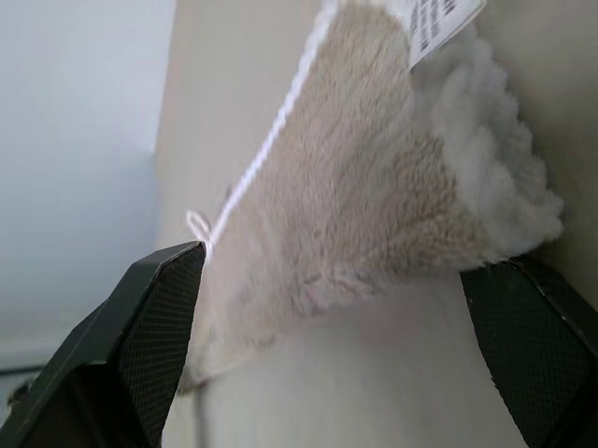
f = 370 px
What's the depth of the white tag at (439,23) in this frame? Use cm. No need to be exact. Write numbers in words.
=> eight centimetres
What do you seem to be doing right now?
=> Handling a piece of soft cloth
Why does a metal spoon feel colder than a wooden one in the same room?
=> Metal conducts heat away from your hand faster than wood does.
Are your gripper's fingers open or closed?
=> They are apart, with one on each side of the view.
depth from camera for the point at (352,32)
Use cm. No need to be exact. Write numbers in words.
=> eleven centimetres
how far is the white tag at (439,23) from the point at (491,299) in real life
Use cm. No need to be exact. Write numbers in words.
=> six centimetres
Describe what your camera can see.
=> A fluffy beige cloth with a pale edge, a small loop and a printed white tag lies on a plain light surface between two dark, textured gripper fingers.
